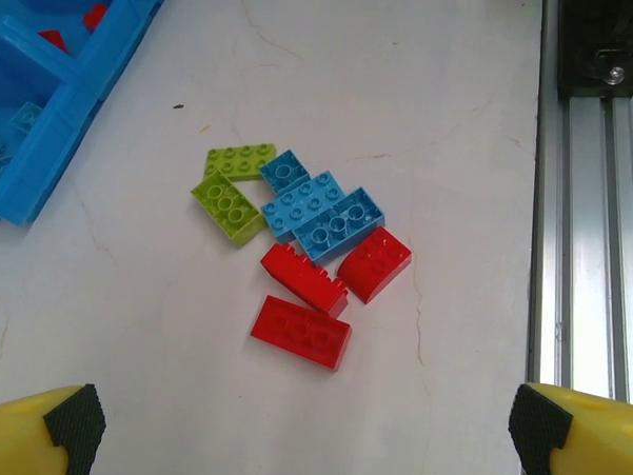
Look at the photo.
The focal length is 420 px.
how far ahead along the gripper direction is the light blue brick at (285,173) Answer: approx. 11 inches
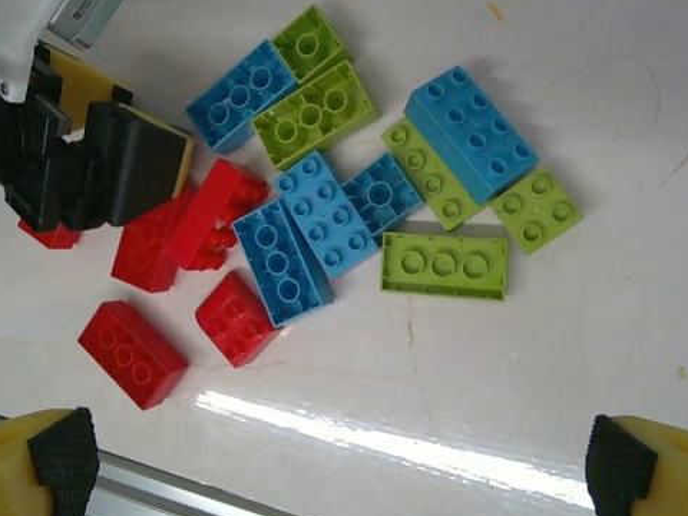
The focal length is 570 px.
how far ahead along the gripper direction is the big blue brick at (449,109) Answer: approx. 8 inches
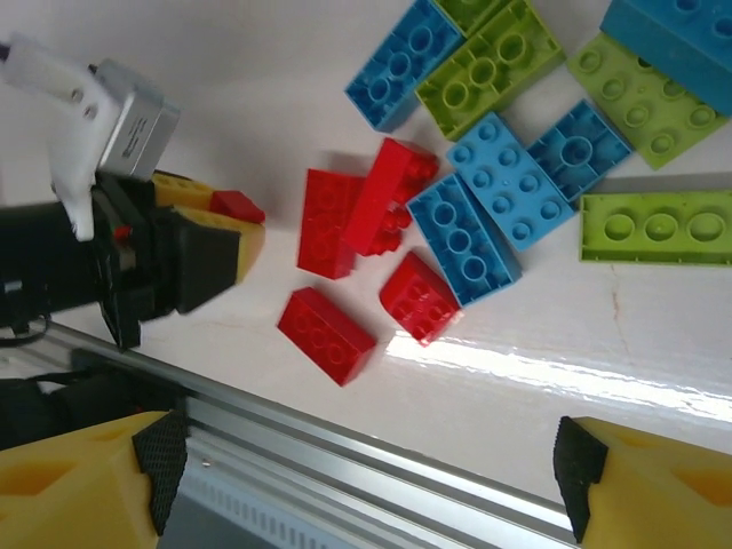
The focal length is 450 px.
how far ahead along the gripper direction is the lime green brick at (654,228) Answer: approx. 5 inches
